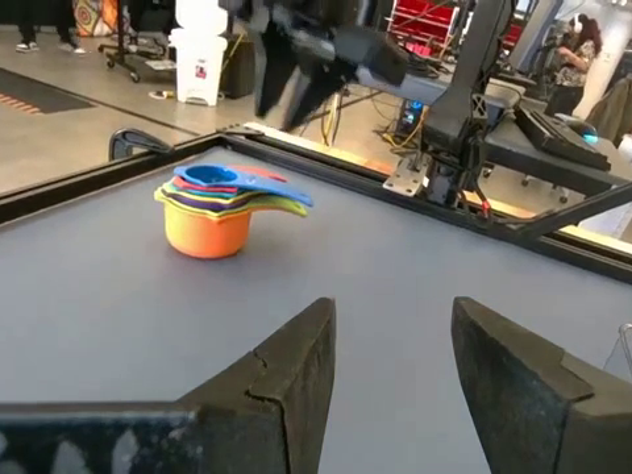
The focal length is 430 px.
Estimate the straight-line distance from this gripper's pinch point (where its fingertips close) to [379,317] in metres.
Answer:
0.295

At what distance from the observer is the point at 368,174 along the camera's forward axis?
696mm

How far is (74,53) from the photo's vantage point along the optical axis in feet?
16.367

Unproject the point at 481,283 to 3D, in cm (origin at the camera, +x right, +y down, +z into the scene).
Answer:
(19.3, 5.4, 48.1)

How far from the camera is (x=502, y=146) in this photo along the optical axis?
0.909m

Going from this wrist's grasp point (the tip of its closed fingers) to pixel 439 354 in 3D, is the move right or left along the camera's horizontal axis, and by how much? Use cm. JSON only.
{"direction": "right", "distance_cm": 8.6}

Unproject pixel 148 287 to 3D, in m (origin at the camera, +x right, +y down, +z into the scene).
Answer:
(-0.143, 0.044, 0.381)

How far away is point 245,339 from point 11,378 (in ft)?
0.484

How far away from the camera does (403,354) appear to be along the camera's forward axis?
356 millimetres

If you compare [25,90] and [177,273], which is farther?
[25,90]

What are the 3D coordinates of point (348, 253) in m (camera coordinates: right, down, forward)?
(0.038, 0.019, 0.491)

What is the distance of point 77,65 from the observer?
455.9 cm

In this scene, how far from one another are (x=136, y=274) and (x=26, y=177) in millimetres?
2406

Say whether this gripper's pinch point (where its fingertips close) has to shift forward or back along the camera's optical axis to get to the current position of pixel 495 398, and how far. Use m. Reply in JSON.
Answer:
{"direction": "back", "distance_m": 0.031}

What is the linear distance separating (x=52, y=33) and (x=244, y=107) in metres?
2.768

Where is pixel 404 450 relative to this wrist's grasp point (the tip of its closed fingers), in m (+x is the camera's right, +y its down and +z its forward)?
(0.038, 0.120, 0.166)

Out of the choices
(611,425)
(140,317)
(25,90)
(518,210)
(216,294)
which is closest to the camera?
(611,425)

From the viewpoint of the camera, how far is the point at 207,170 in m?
0.432

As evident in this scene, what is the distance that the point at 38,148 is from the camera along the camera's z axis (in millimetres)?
2691

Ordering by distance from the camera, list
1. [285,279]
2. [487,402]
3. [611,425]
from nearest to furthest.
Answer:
[611,425] < [487,402] < [285,279]

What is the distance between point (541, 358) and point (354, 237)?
0.459 m

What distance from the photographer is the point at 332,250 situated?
19.23 inches

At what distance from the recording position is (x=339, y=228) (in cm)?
54.2

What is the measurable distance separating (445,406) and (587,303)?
0.952ft

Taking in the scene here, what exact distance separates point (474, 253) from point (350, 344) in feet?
0.896

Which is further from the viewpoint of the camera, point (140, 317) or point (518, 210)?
point (518, 210)

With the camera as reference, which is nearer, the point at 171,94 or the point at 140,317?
the point at 140,317
